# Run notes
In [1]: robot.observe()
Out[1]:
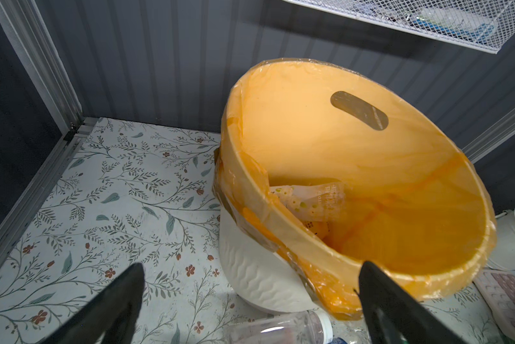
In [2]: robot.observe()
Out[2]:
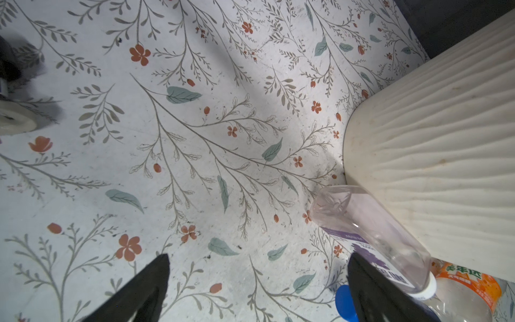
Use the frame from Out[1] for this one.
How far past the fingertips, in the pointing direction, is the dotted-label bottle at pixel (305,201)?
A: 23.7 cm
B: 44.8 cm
A
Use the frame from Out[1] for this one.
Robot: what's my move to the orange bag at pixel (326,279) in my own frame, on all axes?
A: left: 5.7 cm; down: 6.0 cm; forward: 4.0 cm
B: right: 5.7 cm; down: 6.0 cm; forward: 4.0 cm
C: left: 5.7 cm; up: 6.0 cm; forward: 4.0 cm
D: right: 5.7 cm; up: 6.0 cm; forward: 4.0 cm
B
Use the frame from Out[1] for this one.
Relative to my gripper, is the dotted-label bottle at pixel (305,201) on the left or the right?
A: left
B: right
B
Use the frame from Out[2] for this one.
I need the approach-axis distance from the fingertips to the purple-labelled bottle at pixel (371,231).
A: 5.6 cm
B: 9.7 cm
A
